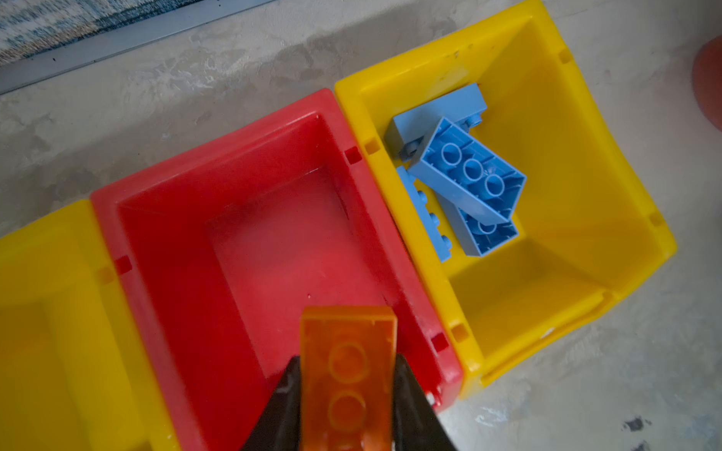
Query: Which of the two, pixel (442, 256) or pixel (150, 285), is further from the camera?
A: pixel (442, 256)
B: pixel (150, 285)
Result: A
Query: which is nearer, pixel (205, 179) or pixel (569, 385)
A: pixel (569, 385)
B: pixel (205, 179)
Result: B
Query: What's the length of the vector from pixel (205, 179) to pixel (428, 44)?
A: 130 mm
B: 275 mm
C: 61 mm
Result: A
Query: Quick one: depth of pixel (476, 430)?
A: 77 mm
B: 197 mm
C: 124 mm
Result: B
